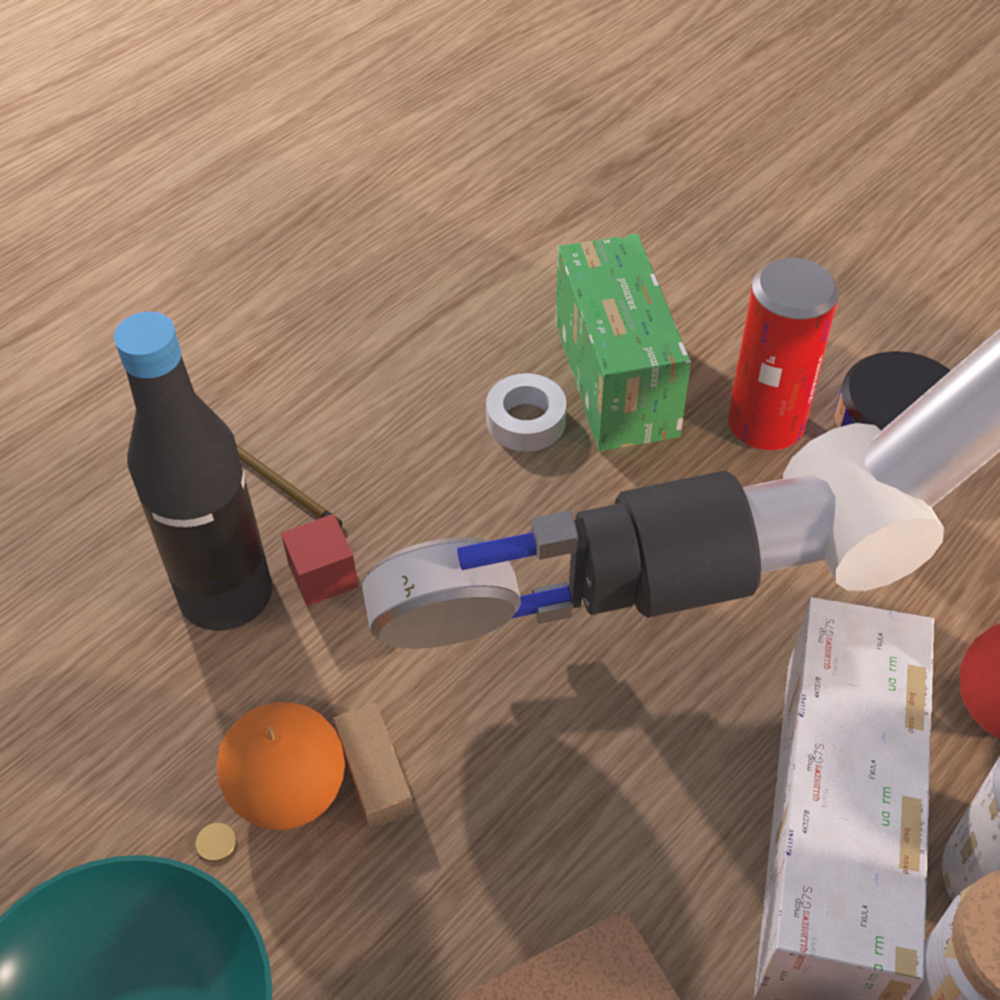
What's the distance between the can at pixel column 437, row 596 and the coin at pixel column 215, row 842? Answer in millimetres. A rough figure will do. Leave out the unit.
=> 192
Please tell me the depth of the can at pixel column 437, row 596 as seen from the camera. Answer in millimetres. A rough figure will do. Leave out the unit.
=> 710
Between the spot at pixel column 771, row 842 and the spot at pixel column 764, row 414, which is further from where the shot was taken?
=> spot at pixel column 764, row 414
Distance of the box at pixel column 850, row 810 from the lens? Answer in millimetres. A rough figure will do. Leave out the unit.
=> 676
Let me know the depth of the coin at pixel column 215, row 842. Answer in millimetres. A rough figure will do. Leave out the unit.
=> 749
